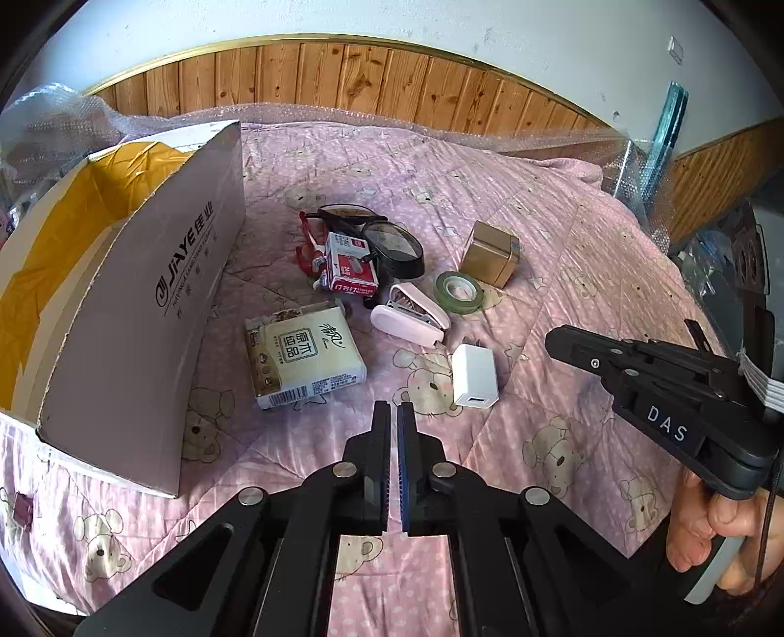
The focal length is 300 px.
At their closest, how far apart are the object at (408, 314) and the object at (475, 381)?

1.4 centimetres

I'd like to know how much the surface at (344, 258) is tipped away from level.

11 degrees

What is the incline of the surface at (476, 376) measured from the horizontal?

6 degrees

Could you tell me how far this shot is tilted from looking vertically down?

40 degrees

